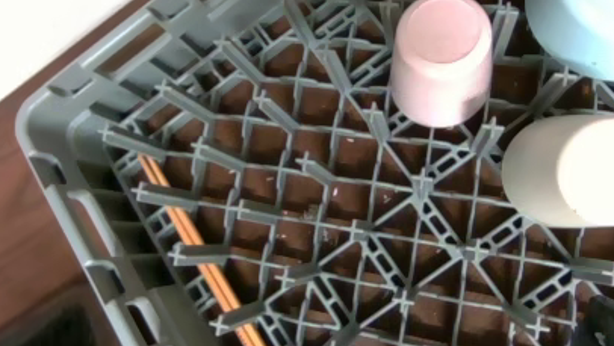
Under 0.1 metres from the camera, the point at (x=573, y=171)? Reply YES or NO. NO.
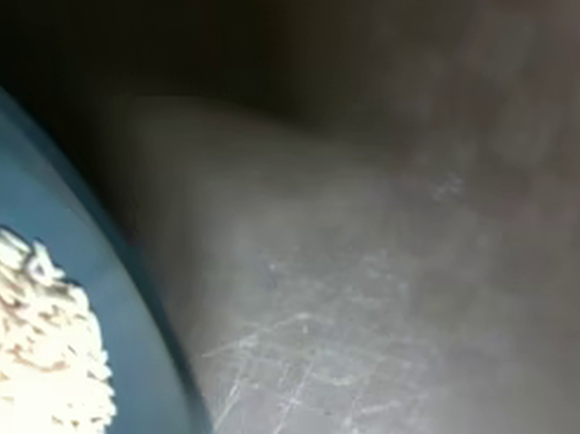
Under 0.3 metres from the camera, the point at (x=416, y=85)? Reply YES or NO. YES.
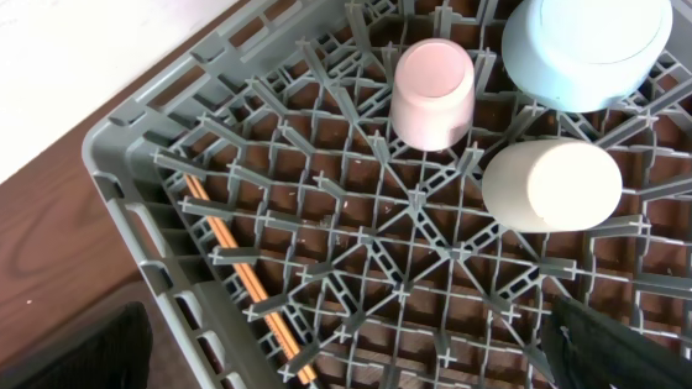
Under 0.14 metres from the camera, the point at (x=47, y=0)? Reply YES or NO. NO.
